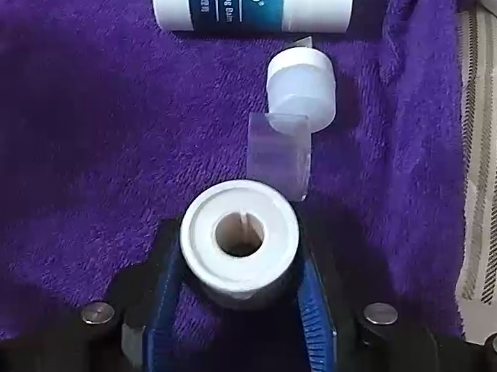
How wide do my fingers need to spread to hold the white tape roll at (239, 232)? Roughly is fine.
About 29 millimetres, judging by the image.
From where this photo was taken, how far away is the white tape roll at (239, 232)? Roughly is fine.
Close to 108 millimetres.
